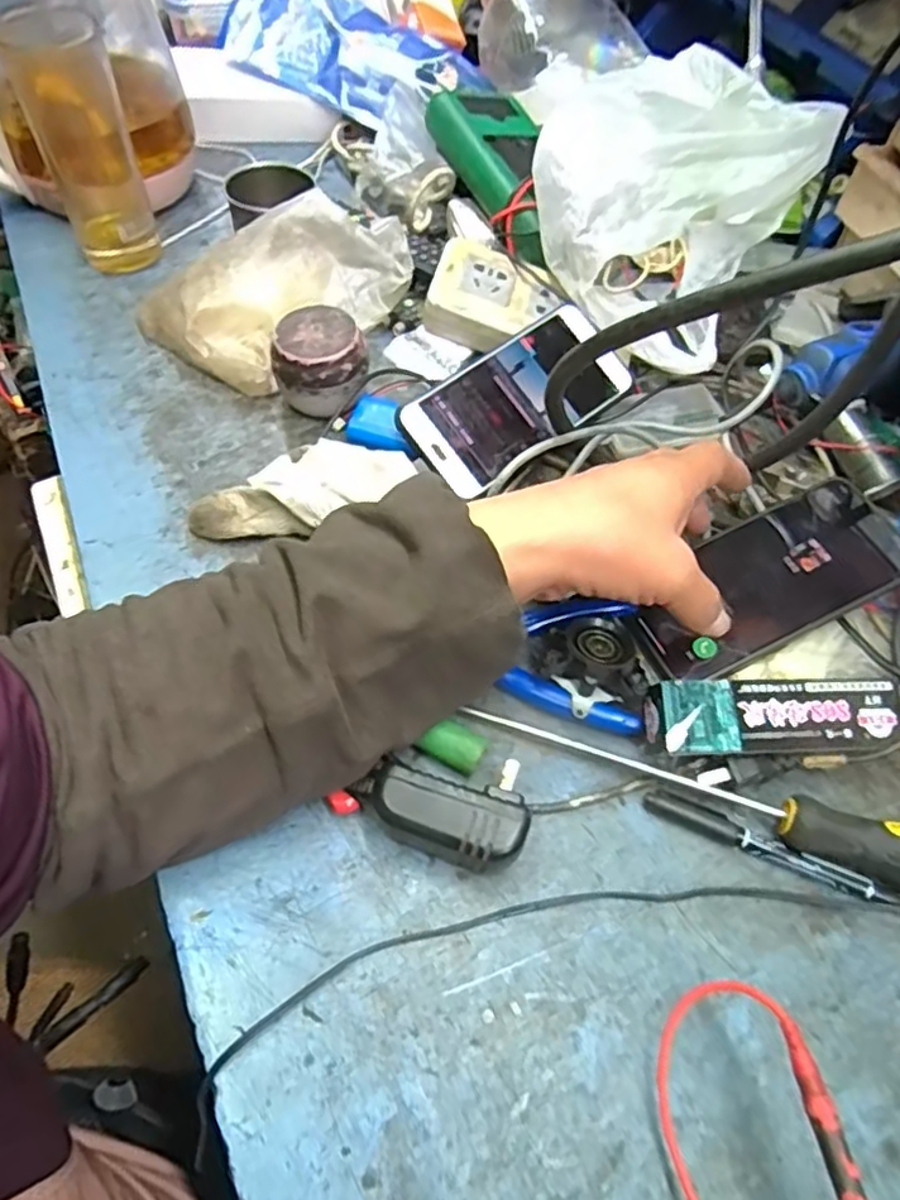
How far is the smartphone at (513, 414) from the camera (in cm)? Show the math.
Edge pixels: (417, 453), (594, 330)
True size across the line of sight ≈ 14.1 cm
Apparent size = sqrt((594 - 417)^2 + (453 - 330)^2) = 216 px
Focal length ≈ 730 px
Depth = focal length * true size / apparent size = 730 * 14.1 / 216 = 47.7 cm
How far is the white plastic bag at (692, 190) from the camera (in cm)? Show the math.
Edge pixels: (739, 67), (596, 326)
True size across the line of sight ≈ 21.0 cm
Apparent size = sqrt((739 - 596)^2 + (326 - 67)^2) = 296 px
Depth = focal length * true size / apparent size = 730 * 21.0 / 296 = 51.8 cm
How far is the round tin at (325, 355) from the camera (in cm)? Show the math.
Edge pixels: (319, 305), (319, 419)
True size across the line of sight ≈ 7.5 cm
Apparent size = 419 - 305 = 114 px
Depth = focal length * true size / apparent size = 730 * 7.5 / 114 = 48.0 cm
